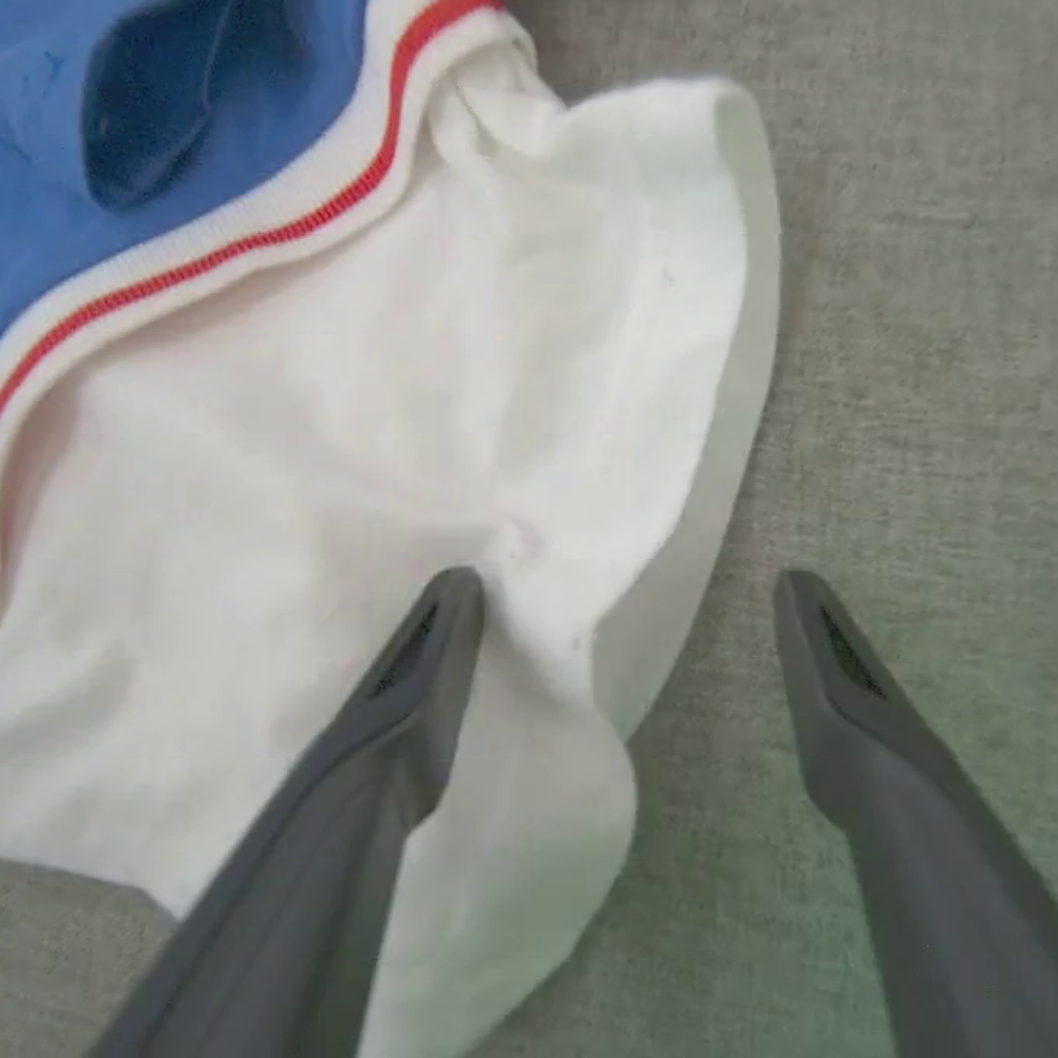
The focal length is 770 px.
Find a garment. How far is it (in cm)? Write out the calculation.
Position in the image: (409, 373)
Edges: (145, 889), (551, 96)
Size in the image = √((551 - 145)² + (889 - 96)²) = 891 px
True size ≈ 13.4 cm
Depth = focal length × true size / size in the image = 770 × 13.4 / 891 = 11.6 cm
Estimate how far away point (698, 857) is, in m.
0.109
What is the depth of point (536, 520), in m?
0.111
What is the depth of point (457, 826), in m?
0.108
